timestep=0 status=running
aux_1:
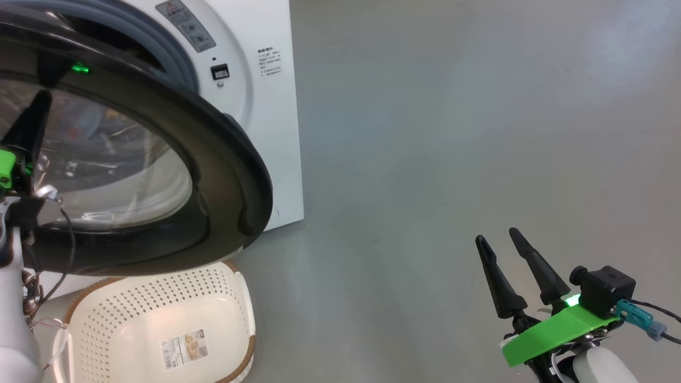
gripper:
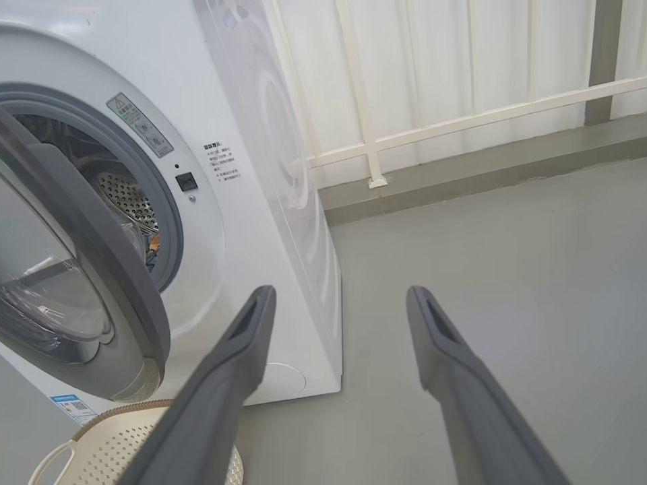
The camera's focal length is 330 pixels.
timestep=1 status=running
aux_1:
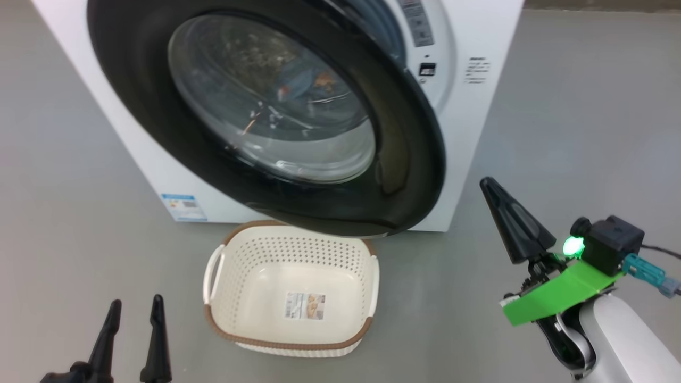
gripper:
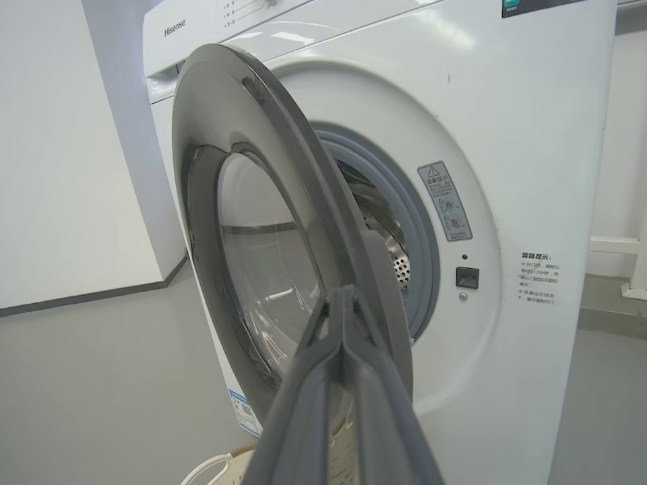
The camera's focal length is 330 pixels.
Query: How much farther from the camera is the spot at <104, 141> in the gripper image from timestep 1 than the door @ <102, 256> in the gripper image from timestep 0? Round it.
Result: 113 centimetres
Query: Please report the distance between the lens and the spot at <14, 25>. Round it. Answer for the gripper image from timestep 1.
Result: 119 centimetres
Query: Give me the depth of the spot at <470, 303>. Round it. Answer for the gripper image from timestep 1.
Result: 33 centimetres
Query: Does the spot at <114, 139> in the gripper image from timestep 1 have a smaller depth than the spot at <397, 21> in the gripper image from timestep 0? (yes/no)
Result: no
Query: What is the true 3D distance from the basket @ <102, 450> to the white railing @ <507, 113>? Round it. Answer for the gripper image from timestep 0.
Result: 142 centimetres
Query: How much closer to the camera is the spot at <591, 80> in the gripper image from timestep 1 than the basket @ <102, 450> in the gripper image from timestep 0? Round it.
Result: 33 centimetres
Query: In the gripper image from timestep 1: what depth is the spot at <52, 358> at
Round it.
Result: 113 centimetres
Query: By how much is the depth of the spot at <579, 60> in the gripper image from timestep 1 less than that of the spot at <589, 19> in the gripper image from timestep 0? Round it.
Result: 77 centimetres
